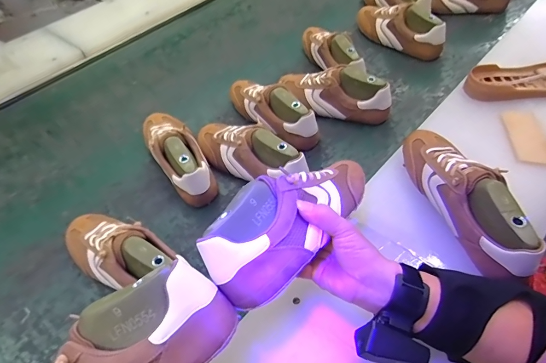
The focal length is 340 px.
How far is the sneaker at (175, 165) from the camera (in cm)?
65.4
